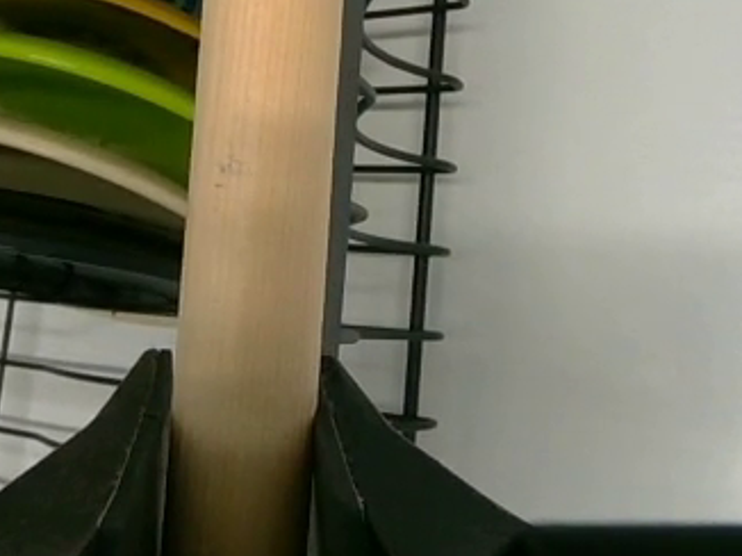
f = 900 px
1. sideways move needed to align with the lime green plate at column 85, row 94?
left 1.5 inches
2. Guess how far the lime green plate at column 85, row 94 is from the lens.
8.8 inches
